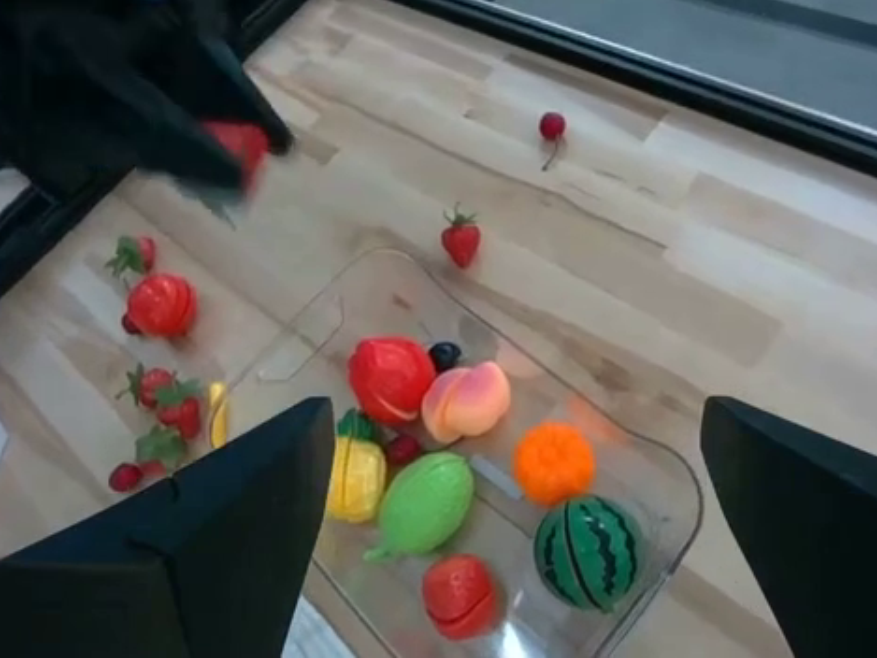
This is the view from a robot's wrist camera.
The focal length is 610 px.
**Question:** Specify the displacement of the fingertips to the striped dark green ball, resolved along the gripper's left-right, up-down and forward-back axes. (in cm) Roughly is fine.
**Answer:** right by 5, then down by 17, then forward by 17

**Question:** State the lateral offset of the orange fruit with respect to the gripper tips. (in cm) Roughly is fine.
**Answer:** right by 3

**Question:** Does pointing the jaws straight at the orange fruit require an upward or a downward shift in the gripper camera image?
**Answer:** down

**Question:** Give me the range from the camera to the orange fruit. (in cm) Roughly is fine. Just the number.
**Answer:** 37

